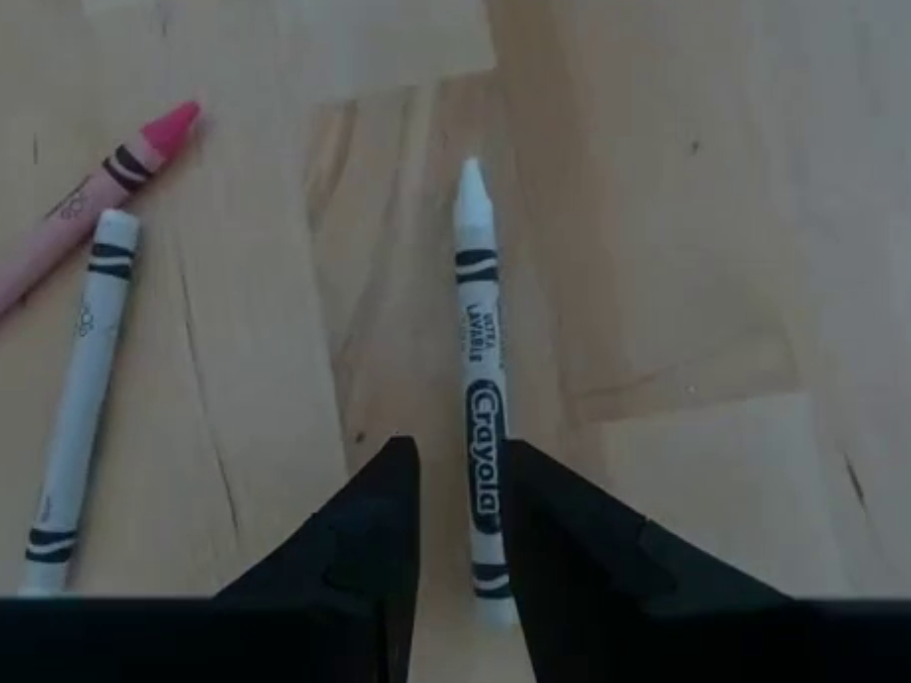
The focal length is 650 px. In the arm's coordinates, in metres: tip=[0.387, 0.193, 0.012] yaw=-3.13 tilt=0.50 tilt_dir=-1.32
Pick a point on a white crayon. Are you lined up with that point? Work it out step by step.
White crayon: at (480, 446)
Going straight down, the gripper lands at: (468, 455)
Gap right in the image ≈ 0.003 m
Gap up in the image ≈ 0.002 m
Image right, in the arm's axes = (cos(yaw), sin(yaw)) = (cos(-3.13), sin(-3.13)) = (-1.000, -0.012)
Image up, in the arm's axes = (-sin(yaw), cos(yaw)) = (0.012, -1.000)
Move = gap right × image right + gap up × image up = 0.003 × (-1.000, -0.012) + 0.002 × (0.012, -1.000) = (-0.003, -0.002) m
Target = tip + move = (0.387, 0.193) + (-0.003, -0.002) = (0.384, 0.191) m
Length of the move = √((-0.003)² + (-0.002)²) = 0.004 m
Lined up (within 0.02 m)? 0.004 < 0.02, so yes
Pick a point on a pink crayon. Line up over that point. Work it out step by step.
Pink crayon: at (32, 248)
Going straight down, the gripper lands at: (468, 455)
Gap right in the image ≈ -0.094 m
Gap up in the image ≈ 0.044 m
Image right, in the arm's axes = (cos(yaw), sin(yaw)) = (cos(-3.13), sin(-3.13)) = (-1.000, -0.012)
Image up, in the arm's axes = (-sin(yaw), cos(yaw)) = (0.012, -1.000)
Move = gap right × image right + gap up × image up = -0.094 × (-1.000, -0.012) + 0.044 × (0.012, -1.000) = (0.095, -0.043) m
Target = tip + move = (0.387, 0.193) + (0.095, -0.043) = (0.482, 0.150) m
Length of the move = √(0.095² + (-0.043)²) = 0.104 m
Lined up to begin with (within 0.02 m)? 0.104 ≥ 0.02, so no
